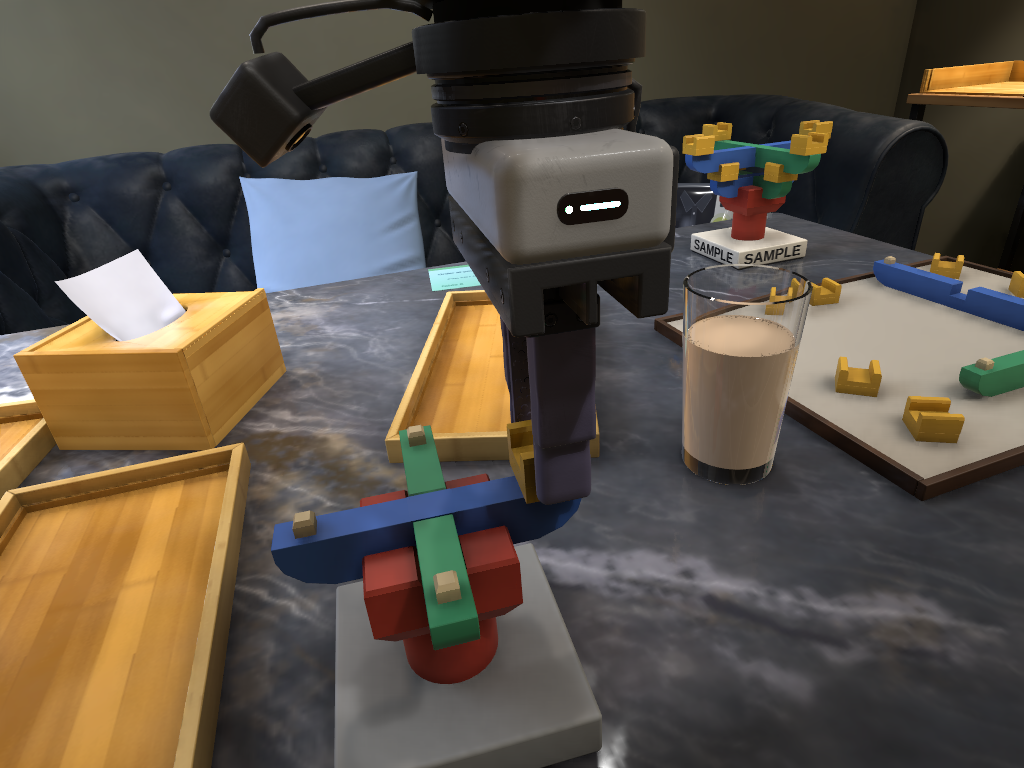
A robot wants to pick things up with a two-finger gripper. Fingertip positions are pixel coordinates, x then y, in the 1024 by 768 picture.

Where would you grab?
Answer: [[892, 424], [967, 427]]

